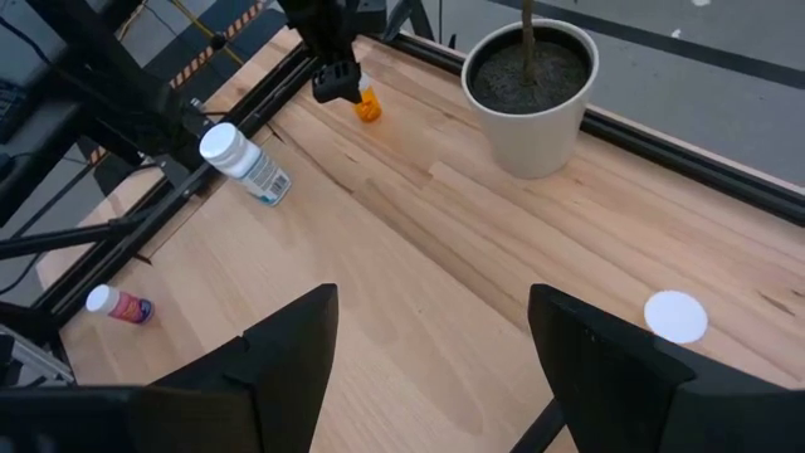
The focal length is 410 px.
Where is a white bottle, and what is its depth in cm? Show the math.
Position in the image: (235, 156)
Endpoints: (208, 132), (282, 196)
Size in the image = sqrt((282 - 208)^2 + (196 - 132)^2) = 98 px
Actual size: about 9.1 cm
Depth = focal length * actual size / size in the image = 410 * 9.1 / 98 = 38.1 cm
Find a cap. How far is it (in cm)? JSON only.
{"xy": [102, 300], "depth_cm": 55.2}
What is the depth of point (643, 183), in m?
0.461
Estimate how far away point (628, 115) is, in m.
1.470
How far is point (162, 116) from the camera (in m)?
0.585
